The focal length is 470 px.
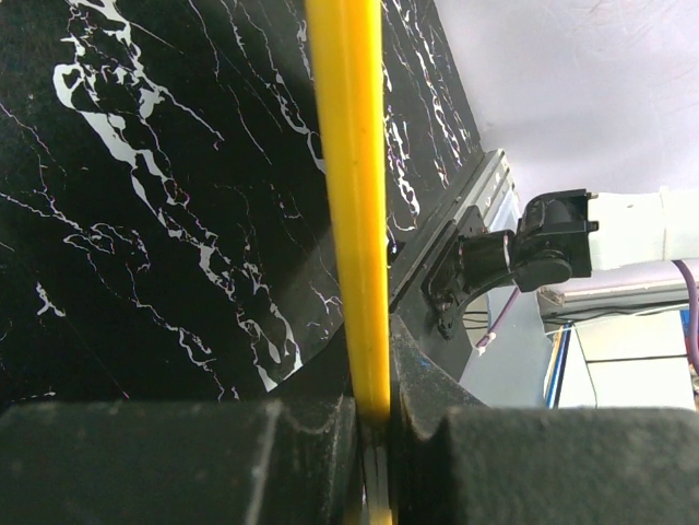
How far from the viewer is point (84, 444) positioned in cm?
3.3

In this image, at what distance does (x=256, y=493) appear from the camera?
3.1 cm

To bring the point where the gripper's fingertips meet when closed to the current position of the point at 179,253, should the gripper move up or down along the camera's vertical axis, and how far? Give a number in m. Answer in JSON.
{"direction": "up", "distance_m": 0.024}

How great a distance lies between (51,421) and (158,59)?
26.8cm

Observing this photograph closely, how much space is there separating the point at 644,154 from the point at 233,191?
0.625 m

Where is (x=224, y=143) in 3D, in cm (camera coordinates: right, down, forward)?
(-7.4, -7.0, 28.7)

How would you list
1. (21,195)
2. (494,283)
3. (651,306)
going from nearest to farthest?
(21,195)
(494,283)
(651,306)

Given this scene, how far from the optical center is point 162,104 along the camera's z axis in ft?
0.840

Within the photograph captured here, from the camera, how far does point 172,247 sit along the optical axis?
0.247 metres

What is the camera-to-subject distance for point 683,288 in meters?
0.703

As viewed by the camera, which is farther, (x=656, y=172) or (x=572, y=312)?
(x=572, y=312)

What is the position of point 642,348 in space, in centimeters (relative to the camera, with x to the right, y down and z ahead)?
(208.5, 60.9, 319.2)

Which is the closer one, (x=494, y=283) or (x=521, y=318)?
(x=494, y=283)

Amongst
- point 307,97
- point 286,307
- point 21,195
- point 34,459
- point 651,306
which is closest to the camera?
point 34,459

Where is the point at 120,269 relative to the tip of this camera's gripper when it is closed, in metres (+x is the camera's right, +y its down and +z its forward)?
(-0.113, -0.016, 0.075)

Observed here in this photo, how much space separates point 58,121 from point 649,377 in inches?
145.15

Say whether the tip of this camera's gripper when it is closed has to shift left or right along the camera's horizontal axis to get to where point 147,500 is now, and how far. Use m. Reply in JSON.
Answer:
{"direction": "left", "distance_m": 0.021}

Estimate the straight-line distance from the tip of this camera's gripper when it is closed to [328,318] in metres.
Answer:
0.192

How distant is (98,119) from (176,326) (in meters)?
0.104

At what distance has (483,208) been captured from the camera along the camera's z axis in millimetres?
636

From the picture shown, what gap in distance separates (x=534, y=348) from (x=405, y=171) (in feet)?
1.408

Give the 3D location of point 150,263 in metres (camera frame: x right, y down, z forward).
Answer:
(-0.097, 0.000, 0.236)

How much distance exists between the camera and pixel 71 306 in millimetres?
205

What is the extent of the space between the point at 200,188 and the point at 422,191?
0.282 meters

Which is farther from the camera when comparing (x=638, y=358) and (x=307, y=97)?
(x=638, y=358)

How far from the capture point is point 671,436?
30mm

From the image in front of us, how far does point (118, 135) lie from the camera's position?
0.234 metres
